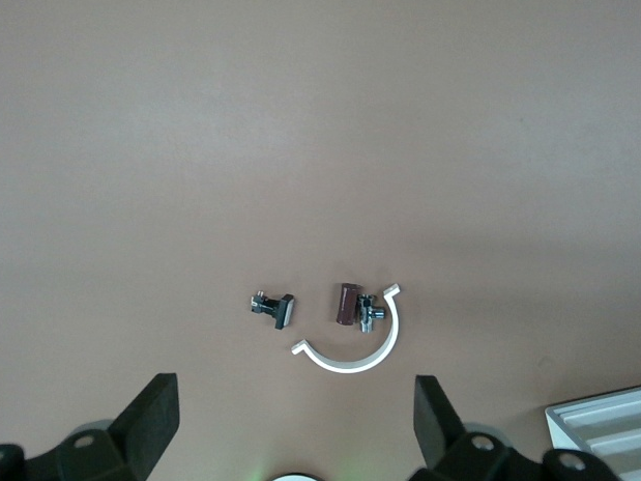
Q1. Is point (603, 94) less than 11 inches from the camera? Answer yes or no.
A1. No

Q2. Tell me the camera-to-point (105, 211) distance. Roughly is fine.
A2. 25 inches

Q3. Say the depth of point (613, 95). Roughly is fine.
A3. 23 inches

